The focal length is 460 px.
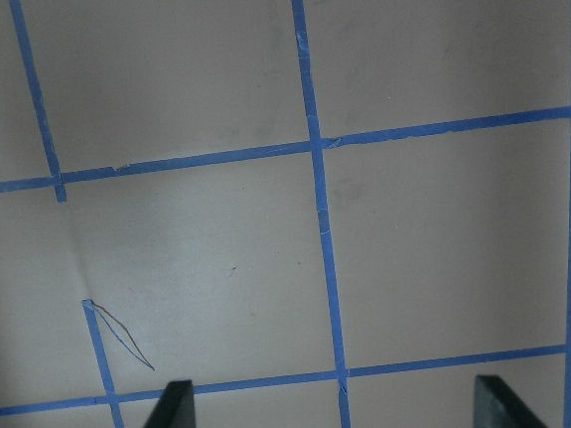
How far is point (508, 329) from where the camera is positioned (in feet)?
1.523

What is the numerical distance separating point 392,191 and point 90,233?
0.966ft

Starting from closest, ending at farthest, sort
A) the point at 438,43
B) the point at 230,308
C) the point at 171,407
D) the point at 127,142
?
the point at 171,407
the point at 438,43
the point at 127,142
the point at 230,308

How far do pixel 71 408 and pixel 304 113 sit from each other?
1.309ft

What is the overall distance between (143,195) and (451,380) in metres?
0.367

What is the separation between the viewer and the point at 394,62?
410mm

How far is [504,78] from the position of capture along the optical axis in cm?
41.0

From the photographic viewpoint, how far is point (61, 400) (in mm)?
498

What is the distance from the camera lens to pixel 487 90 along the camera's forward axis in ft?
1.355

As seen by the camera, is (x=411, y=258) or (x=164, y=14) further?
(x=411, y=258)

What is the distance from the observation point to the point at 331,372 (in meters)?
0.481

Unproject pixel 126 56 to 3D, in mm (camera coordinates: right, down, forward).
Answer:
(-141, -140, 416)

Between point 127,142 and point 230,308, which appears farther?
point 230,308

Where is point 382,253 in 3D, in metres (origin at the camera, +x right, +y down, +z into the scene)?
(0.095, 0.039, 0.450)

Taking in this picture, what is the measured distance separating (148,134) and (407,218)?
256mm

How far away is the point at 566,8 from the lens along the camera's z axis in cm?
39.5

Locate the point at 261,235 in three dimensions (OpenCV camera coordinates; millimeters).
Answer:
(-23, 21, 450)

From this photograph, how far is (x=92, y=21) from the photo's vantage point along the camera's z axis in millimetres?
410

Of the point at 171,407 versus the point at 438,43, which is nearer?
the point at 171,407

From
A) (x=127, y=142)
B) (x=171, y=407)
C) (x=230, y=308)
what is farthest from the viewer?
(x=230, y=308)

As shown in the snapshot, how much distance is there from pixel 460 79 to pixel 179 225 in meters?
0.293

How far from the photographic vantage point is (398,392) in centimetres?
48.4

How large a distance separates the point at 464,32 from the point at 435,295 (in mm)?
247
